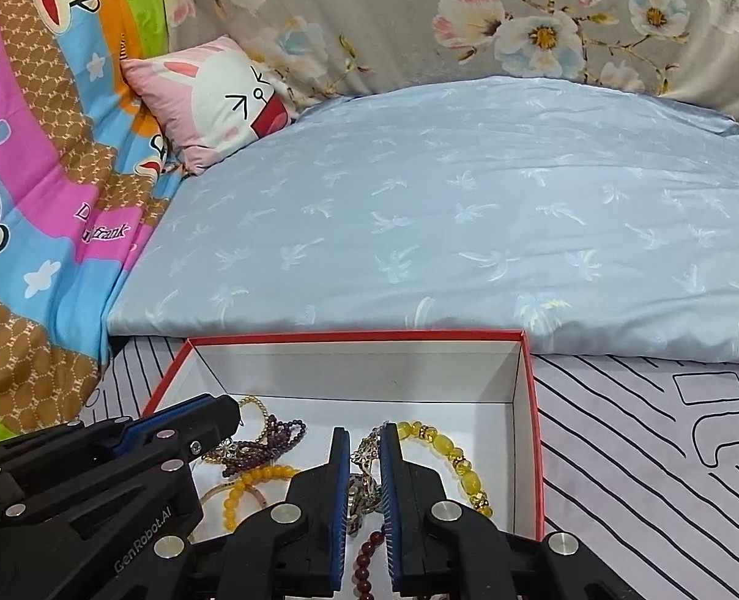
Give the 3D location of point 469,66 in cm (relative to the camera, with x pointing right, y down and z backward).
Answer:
(24.3, -58.5, -78.8)

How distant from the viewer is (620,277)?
0.252 m

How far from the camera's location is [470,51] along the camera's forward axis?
29.74 inches

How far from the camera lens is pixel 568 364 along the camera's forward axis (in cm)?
23.9

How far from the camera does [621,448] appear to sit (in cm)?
18.1

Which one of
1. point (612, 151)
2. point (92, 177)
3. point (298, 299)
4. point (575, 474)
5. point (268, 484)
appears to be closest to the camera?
point (575, 474)

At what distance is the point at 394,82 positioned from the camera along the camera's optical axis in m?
0.863

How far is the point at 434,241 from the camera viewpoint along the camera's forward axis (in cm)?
33.2

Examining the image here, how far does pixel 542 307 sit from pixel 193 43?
40.67 inches

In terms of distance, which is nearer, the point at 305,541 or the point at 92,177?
the point at 305,541

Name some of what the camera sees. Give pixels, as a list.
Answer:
- silvery chain [364,486]

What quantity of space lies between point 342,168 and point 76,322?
16.36 inches

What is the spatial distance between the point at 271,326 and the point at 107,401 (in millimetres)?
208

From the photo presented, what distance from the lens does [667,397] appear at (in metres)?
0.196

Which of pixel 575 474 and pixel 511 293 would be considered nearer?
pixel 575 474

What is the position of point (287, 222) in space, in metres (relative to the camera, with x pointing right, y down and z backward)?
(-0.092, -0.089, -0.422)

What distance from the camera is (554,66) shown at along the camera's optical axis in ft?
2.364

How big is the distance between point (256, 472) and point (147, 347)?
231 mm
